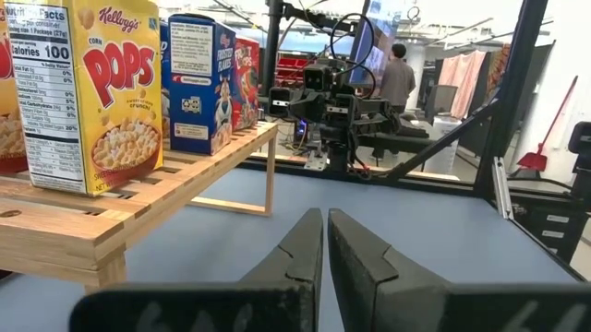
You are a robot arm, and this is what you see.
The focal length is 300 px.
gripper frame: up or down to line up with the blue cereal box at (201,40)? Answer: up
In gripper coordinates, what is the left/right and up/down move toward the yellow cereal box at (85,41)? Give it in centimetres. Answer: 12.0 cm to the left; 6.5 cm up
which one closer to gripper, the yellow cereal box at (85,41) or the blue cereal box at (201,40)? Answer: the yellow cereal box
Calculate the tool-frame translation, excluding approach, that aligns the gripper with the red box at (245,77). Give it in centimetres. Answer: 7.7 cm to the left; 3.5 cm up
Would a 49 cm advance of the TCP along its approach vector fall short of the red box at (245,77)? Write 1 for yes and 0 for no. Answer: 0
